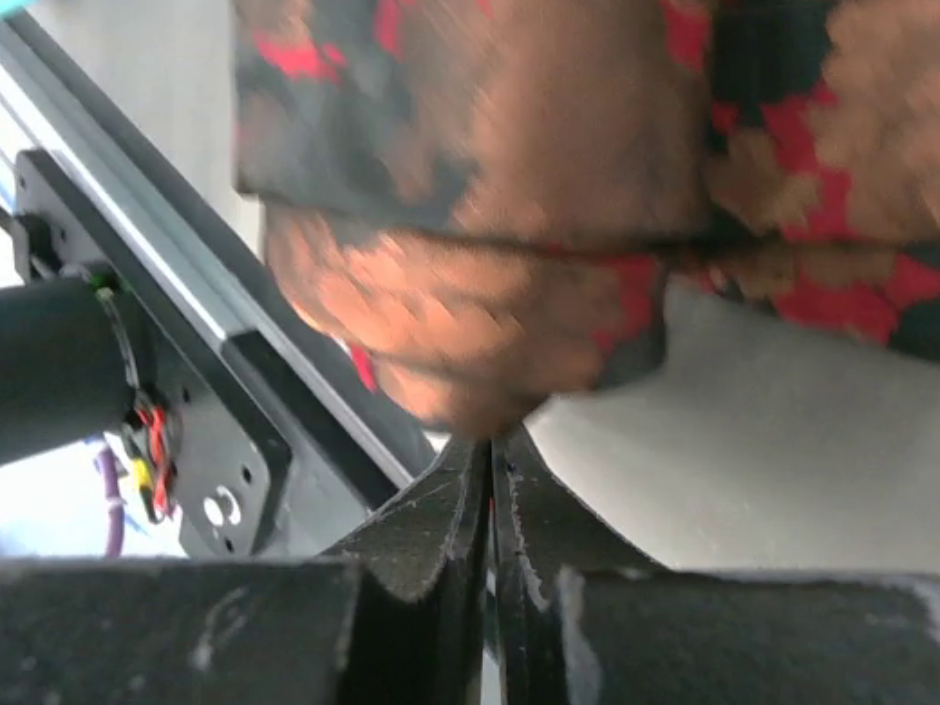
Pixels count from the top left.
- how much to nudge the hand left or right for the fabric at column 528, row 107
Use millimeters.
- 6 mm right.
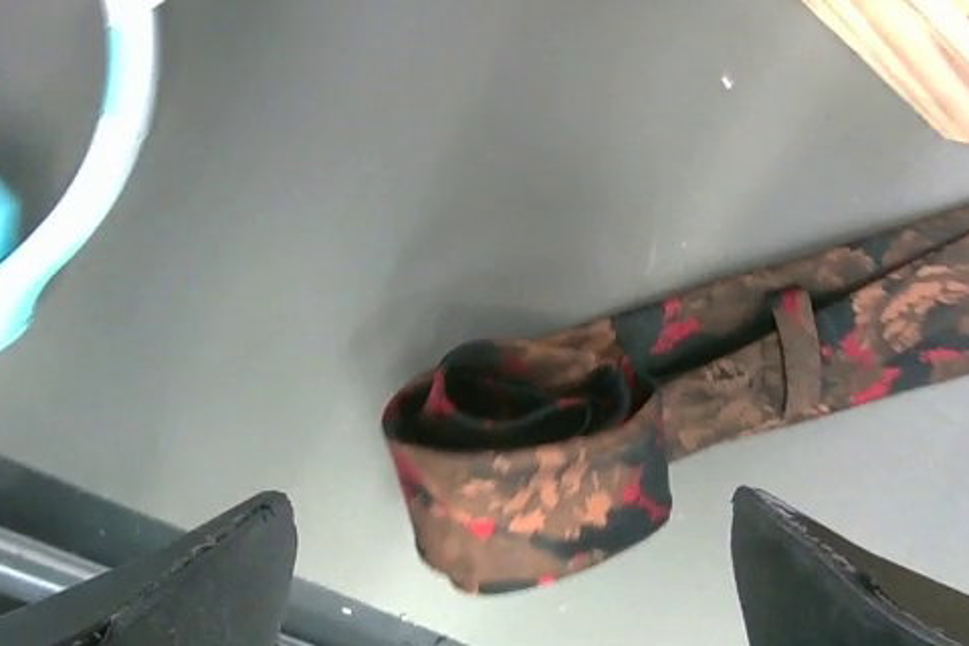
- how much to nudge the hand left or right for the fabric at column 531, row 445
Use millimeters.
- 7 mm right.
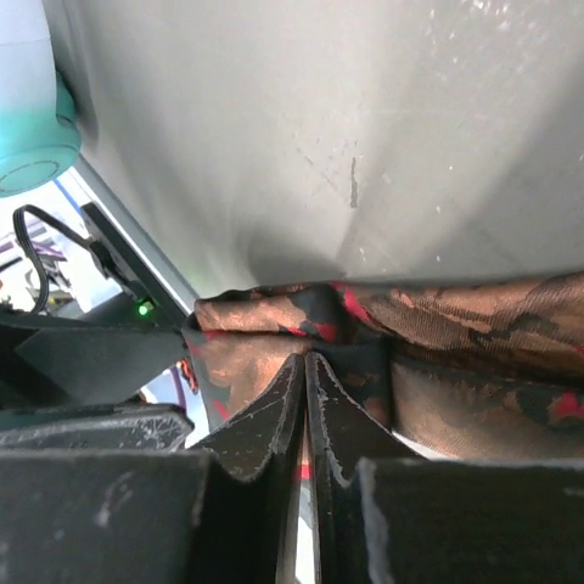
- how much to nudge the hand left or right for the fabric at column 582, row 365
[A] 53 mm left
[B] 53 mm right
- [B]
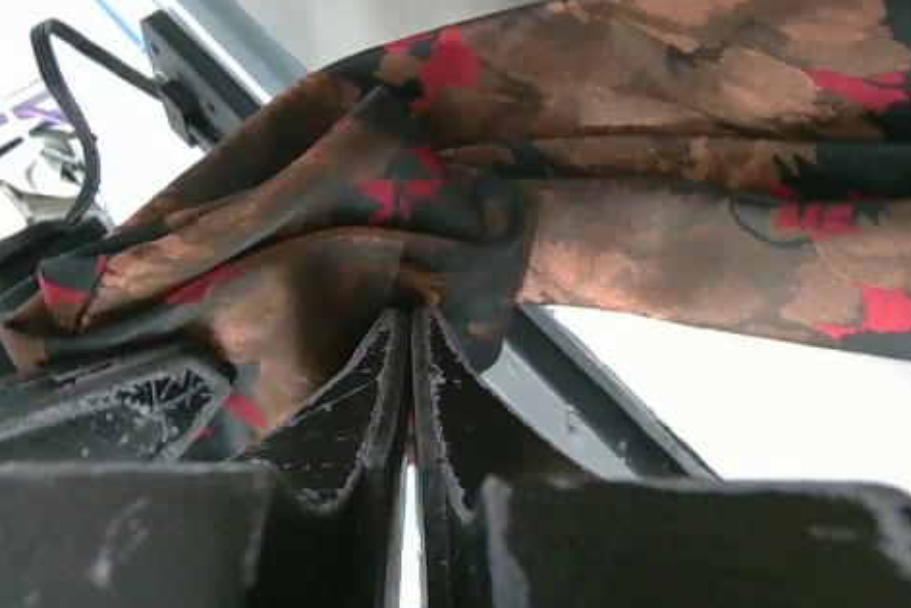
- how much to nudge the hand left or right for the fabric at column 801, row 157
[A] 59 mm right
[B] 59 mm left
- [A]
